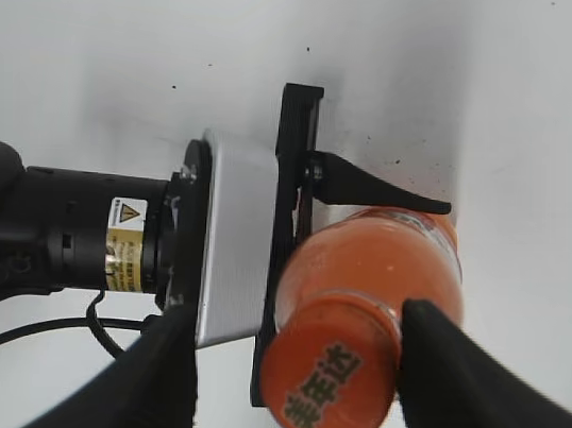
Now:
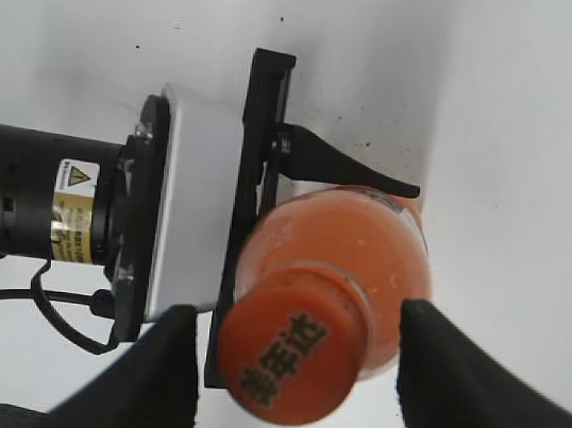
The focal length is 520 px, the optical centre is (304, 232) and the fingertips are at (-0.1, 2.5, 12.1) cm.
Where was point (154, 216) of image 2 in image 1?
[201, 249]
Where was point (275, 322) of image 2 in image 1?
[314, 353]
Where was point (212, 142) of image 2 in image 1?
[250, 180]
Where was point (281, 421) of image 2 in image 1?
out of view
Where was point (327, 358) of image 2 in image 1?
[366, 384]
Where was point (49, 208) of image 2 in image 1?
[103, 243]
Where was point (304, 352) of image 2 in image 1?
[341, 380]
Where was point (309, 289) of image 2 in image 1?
[343, 320]
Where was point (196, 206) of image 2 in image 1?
[238, 239]
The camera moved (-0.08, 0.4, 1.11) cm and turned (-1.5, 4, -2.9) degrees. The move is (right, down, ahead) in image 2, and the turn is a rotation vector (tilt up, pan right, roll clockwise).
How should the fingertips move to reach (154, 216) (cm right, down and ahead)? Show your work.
Same point in image 1: (201, 249)
Lens distortion: small
Corrected for the turn = (201, 249) rotated by (1.5, -4, 2.9) degrees = (162, 229)
Parallax in y = 229 - 216 = 13 px
Pixels from centre = 229 - 232 = -3 px
Depth = (focal length * move down - pixels from centre * move ahead) / parallax = (520 * 0.4 - (-3) * 1.11) / 13 = (208 - (-3.33)) / 13 = 211.33 / 13 = 16.3 cm
Right of the camera = (x - centre x) * depth / focal length = (154 - 304) * 16.3 / 520 = -4.7 cm
Down from the camera = (y - centre y) * depth / focal length = (216 - 232) * 16.3 / 520 = -0.5 cm
From the fingertips = (right, down, depth) - fingertips = (-4.7, -0.5, 16.3) - (-0.1, 2.5, 12.1) = (-4.6, -3.0, 4.2) cm
Between the fingers? no
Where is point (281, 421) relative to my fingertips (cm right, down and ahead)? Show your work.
Same point in image 1: out of view, so can't triangulate
Depth ~ 10.5 cm
Right of the camera = (x - centre x) * depth / focal length = (281 - 304) * 10.5 / 520 = -0.5 cm
Down from the camera = (y - centre y) * depth / focal length = (421 - 232) * 10.5 / 520 = 3.8 cm
From the fingertips = (right, down, depth) - fingertips = (-0.5, 3.8, 10.5) - (-0.1, 2.5, 12.1) = (-0.4, 1.3, -1.6) cm
Between the fingers? yes
